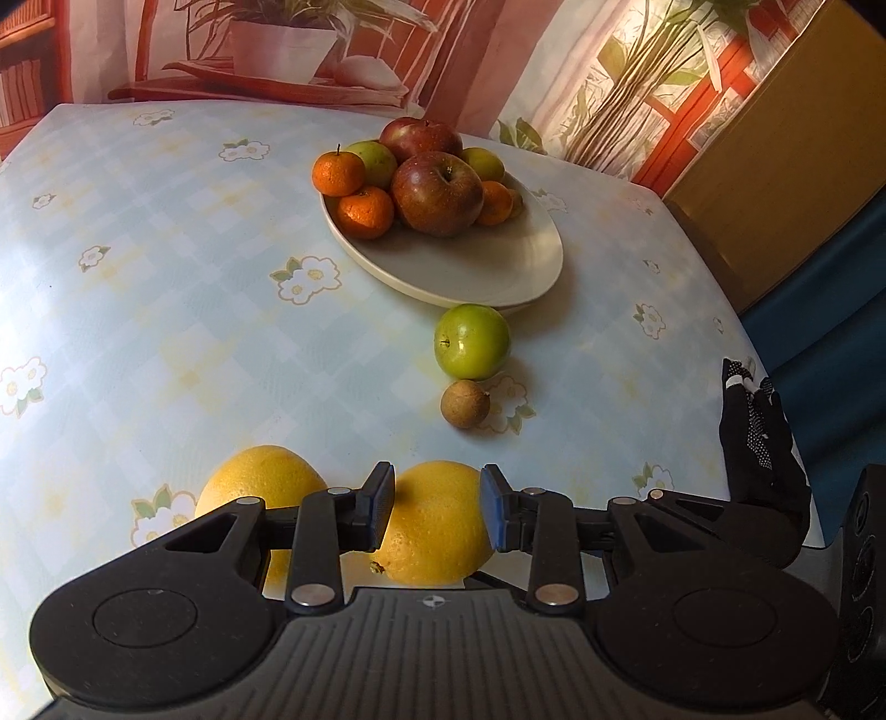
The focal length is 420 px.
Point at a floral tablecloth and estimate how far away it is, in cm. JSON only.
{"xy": [165, 277], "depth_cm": 22.1}
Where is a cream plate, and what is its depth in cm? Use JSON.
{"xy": [499, 272], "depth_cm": 31.2}
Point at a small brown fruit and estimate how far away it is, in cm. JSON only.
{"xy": [465, 403], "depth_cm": 22.2}
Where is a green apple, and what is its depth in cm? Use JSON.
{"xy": [471, 341], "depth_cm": 22.7}
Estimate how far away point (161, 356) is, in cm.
19.9
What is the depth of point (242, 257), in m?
0.248
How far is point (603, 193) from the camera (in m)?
0.476
